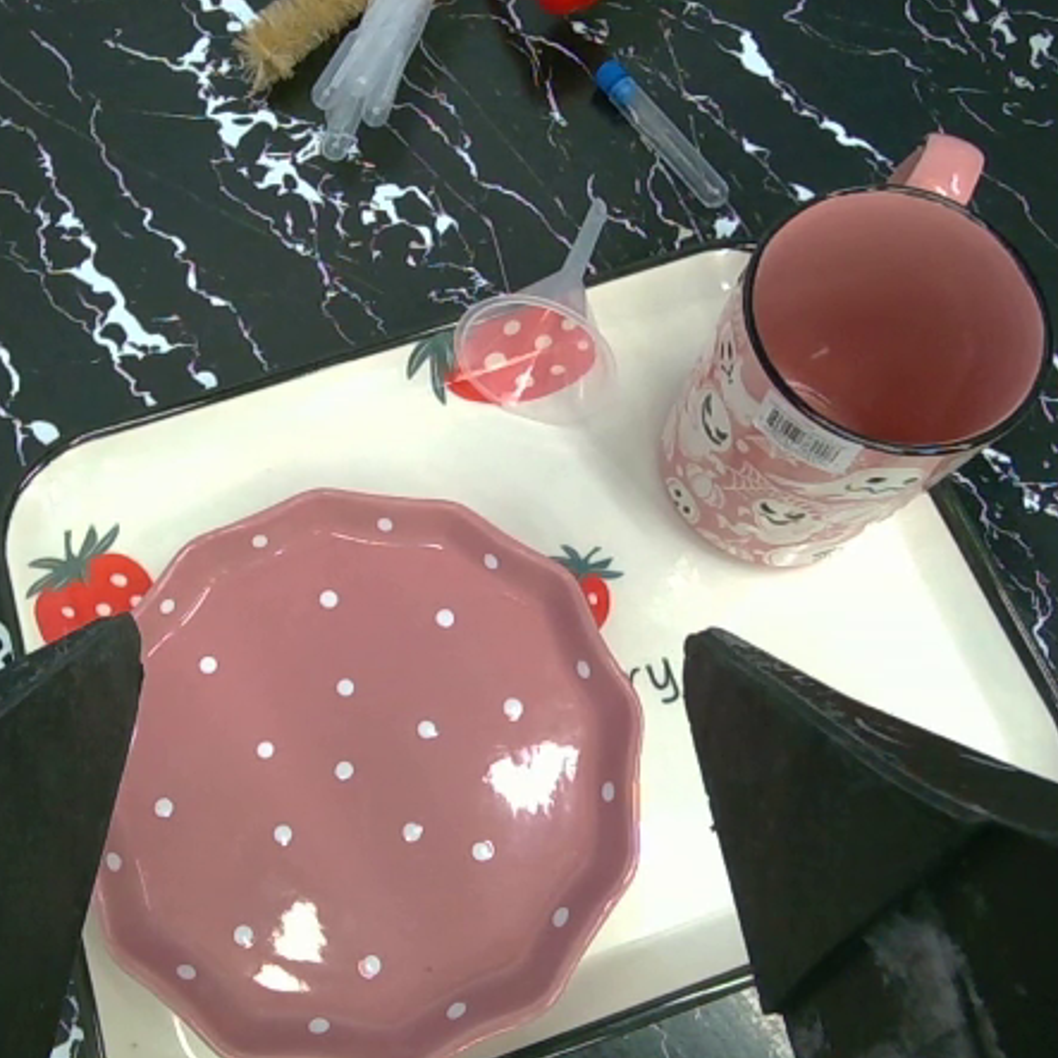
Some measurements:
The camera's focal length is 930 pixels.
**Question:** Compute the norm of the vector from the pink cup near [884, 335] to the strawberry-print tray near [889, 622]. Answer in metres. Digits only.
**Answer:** 0.108

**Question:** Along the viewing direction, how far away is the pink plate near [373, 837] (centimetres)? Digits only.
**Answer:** 32.0

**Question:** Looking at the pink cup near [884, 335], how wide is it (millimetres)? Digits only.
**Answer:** 84

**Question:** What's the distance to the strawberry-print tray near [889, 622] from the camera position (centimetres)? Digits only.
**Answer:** 34.7

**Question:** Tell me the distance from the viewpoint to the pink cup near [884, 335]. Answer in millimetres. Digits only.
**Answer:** 311

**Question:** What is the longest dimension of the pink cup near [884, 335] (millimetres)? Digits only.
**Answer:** 132

